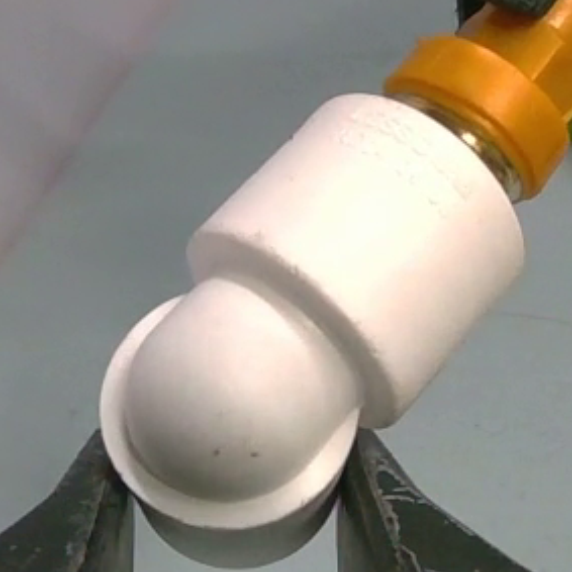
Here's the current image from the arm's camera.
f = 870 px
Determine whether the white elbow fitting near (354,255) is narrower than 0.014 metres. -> no
